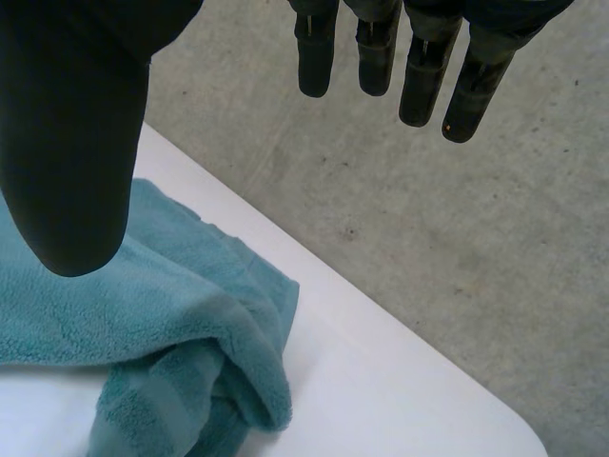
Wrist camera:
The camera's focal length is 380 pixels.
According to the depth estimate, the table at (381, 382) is 53.5 centimetres from the camera.
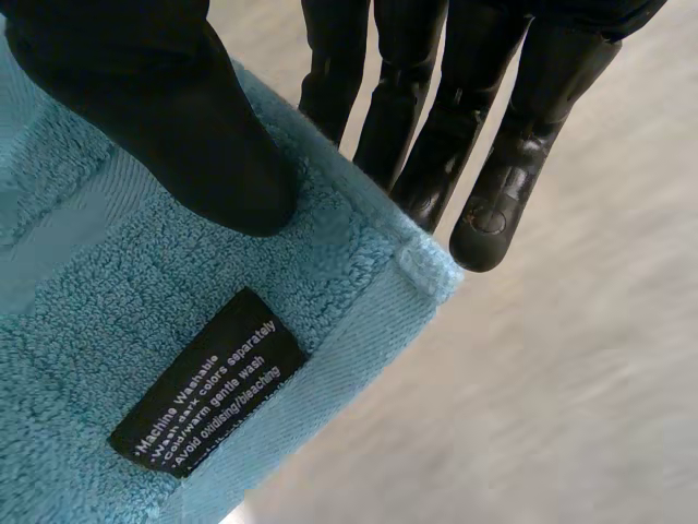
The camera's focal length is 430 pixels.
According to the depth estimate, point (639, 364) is 54.5 centimetres from the camera.
